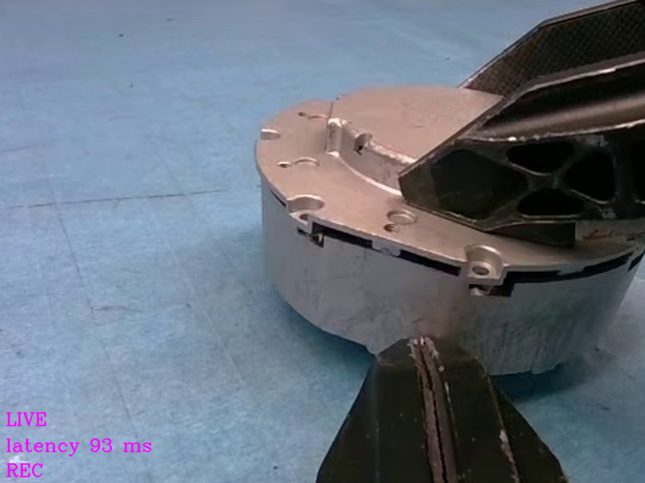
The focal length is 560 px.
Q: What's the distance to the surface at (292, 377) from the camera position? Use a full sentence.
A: From where the picture was taken, the surface at (292, 377) is about 12.4 cm away.
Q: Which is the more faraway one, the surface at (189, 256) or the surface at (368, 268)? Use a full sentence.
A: Of the surface at (189, 256) and the surface at (368, 268), the one with the larger depth is the surface at (189, 256).
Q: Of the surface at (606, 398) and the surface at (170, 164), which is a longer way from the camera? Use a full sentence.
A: Between the surface at (606, 398) and the surface at (170, 164), the more distant from the lens is the surface at (170, 164).
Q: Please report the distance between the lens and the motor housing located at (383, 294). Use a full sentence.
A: Along the camera's viewing axis, the motor housing located at (383, 294) is 10.4 cm out.
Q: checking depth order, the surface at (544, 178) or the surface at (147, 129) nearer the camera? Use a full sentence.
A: Comparing the surface at (544, 178) with the surface at (147, 129), the nearer to the camera is the surface at (544, 178).
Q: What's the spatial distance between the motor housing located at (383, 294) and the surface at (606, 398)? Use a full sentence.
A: As the crow flies, the motor housing located at (383, 294) to the surface at (606, 398) is 6.5 cm.
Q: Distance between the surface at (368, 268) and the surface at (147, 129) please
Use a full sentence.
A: The vector from the surface at (368, 268) to the surface at (147, 129) has a length of 16.2 cm.
